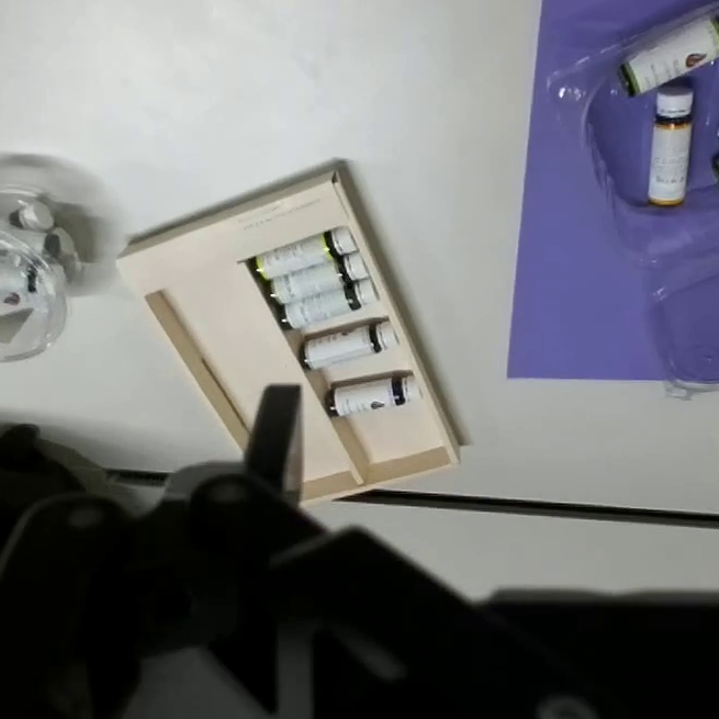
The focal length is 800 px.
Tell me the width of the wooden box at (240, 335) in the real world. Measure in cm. 19.2 centimeters.
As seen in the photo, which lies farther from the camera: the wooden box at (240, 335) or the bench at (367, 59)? The wooden box.
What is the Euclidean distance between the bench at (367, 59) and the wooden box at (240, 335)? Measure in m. 0.247 meters.
